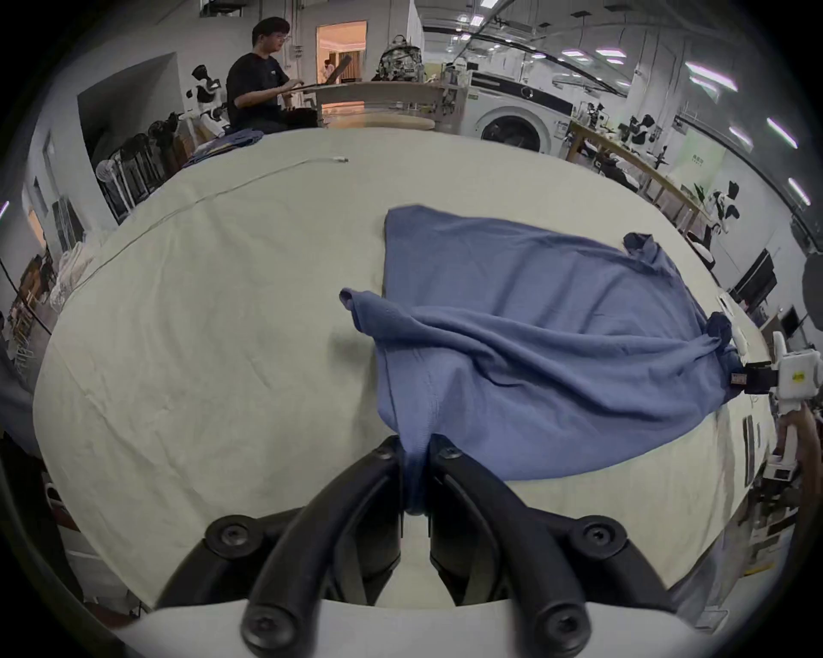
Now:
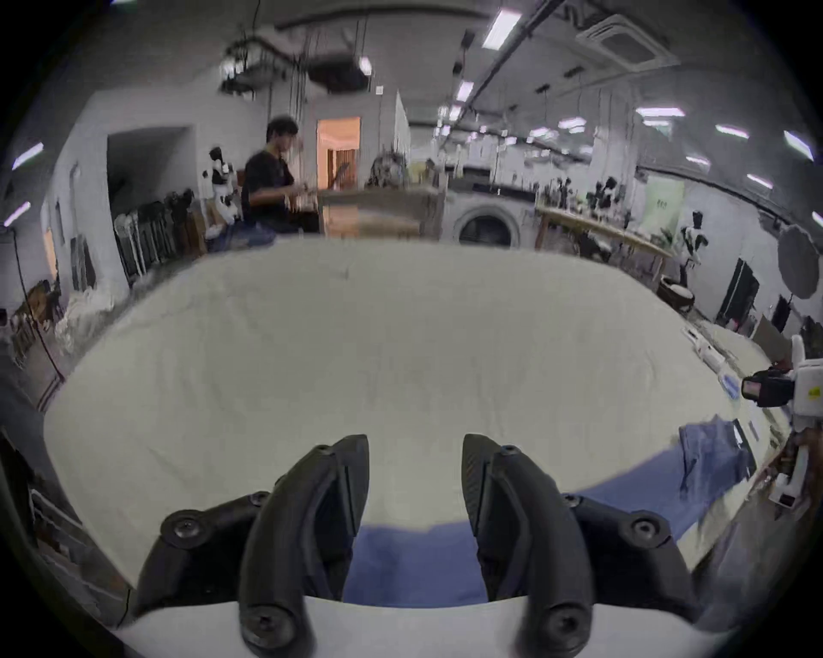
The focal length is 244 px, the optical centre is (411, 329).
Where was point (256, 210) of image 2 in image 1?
[245, 112]
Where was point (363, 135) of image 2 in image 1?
[370, 37]
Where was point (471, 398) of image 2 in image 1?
hidden
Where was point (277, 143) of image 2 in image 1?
[266, 44]
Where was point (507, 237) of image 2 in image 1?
[536, 144]
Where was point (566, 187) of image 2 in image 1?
[597, 113]
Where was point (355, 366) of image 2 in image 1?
[349, 274]
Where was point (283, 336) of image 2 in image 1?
[254, 238]
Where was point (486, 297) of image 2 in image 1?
[526, 199]
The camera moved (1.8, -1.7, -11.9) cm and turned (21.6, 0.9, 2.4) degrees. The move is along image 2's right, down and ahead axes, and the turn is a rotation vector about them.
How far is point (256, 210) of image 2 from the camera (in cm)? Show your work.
Same point in image 1: (245, 112)
Lens distortion: too large to triangulate
Depth by eye ~ 129.3 cm
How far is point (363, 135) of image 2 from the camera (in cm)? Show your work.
Same point in image 1: (370, 37)
Lens distortion: too large to triangulate
Depth by eye ~ 470.0 cm
